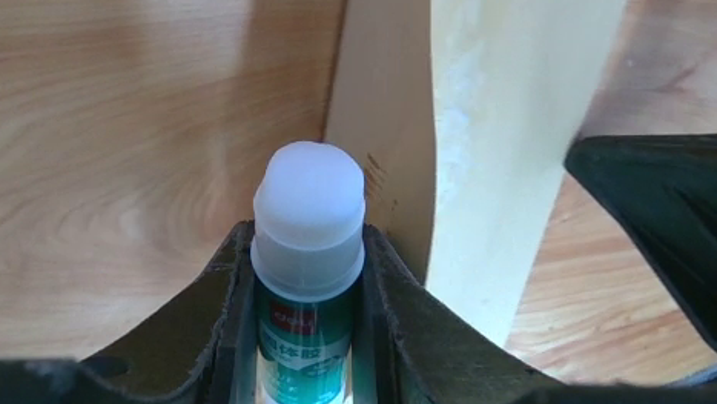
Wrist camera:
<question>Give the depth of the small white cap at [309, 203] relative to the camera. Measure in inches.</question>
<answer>Approx. 3.9 in.</answer>
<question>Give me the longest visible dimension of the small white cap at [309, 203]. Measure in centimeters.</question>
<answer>Approx. 2.5 cm.</answer>
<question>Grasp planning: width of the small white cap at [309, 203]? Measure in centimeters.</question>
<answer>Approx. 1.6 cm.</answer>
